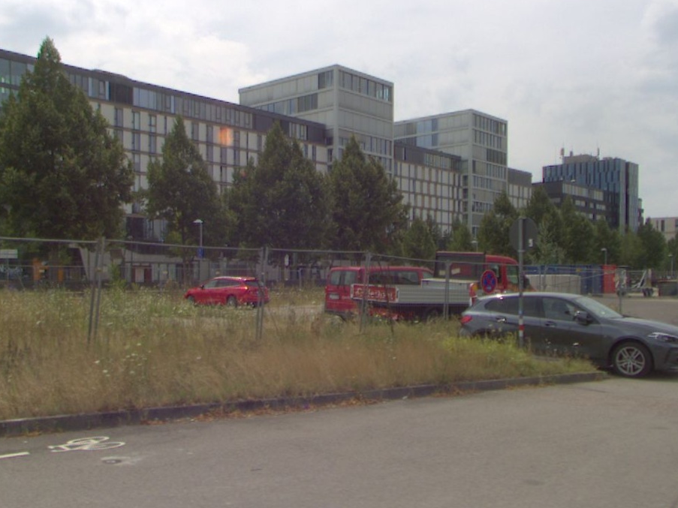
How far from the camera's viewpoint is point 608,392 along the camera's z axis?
11741 millimetres

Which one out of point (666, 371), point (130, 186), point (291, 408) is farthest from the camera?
point (130, 186)

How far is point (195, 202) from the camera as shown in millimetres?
49130

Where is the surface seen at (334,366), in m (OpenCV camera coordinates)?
(-0.08, 1.45, 9.86)

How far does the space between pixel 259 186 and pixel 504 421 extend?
159 ft

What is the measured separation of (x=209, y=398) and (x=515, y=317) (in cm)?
803

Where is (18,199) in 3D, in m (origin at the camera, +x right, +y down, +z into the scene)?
(-17.05, -2.81, 37.87)

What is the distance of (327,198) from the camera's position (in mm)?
56702

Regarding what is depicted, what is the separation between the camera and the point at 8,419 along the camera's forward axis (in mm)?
6989

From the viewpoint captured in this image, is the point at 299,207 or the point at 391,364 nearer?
the point at 391,364

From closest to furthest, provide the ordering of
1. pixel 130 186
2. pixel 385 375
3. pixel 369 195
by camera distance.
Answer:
pixel 385 375 → pixel 130 186 → pixel 369 195

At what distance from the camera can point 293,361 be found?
969 cm

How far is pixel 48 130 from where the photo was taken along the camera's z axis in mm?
39863

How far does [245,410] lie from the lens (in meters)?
8.60

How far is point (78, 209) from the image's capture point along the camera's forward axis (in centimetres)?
4535

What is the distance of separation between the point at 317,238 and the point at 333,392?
46626mm

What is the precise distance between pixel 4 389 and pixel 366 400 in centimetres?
450

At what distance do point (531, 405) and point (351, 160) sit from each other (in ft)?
183

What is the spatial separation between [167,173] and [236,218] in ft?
19.9

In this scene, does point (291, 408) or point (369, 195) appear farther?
point (369, 195)

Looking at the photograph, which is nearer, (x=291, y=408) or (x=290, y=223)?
(x=291, y=408)

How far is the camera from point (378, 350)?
11.4 meters

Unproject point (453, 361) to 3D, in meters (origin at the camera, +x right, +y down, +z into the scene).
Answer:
(1.65, 1.52, 11.00)
